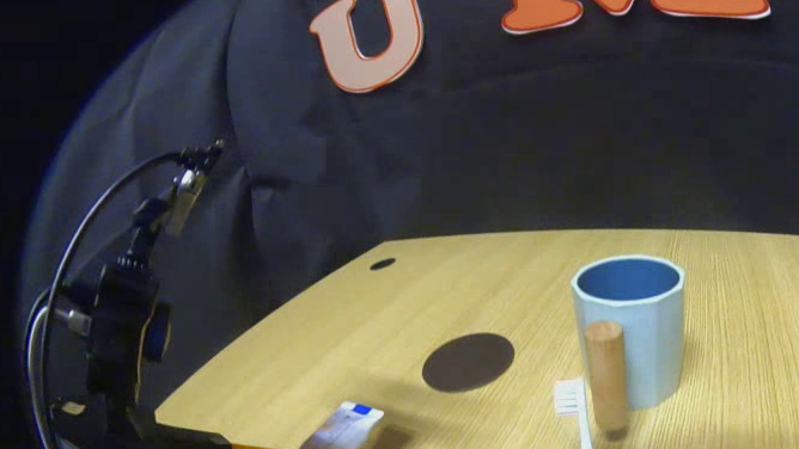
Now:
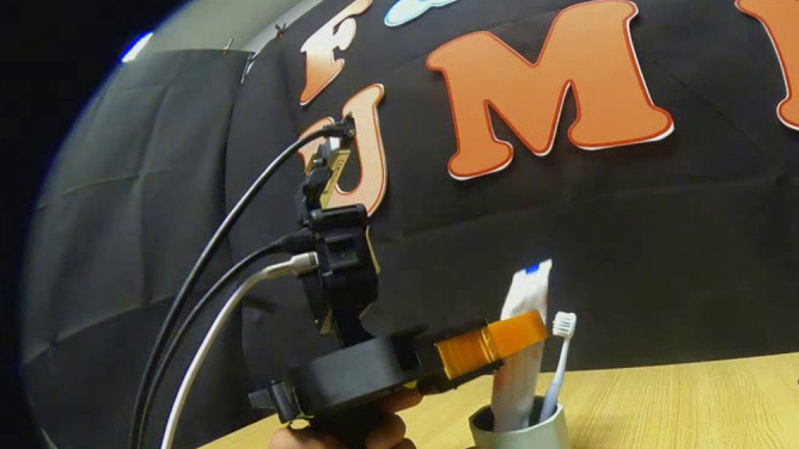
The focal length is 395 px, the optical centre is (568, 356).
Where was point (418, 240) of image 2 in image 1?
[462, 93]
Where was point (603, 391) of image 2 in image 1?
[670, 254]
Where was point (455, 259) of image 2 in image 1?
[509, 113]
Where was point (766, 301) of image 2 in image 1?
out of view
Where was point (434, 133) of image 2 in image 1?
out of view
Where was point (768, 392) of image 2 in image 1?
out of view
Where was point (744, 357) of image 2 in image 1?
out of view
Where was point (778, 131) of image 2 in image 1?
out of view
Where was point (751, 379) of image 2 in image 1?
out of view
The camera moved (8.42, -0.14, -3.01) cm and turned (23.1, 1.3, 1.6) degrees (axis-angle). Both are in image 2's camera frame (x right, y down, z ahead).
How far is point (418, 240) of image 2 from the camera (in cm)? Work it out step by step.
Match in image 1: (462, 93)
Lens distortion: too large to triangulate
Estimated depth ≈ 64.8 cm
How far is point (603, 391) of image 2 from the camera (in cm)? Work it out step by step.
Match in image 1: (670, 254)
Lens distortion: too large to triangulate
Estimated depth ≈ 57.0 cm
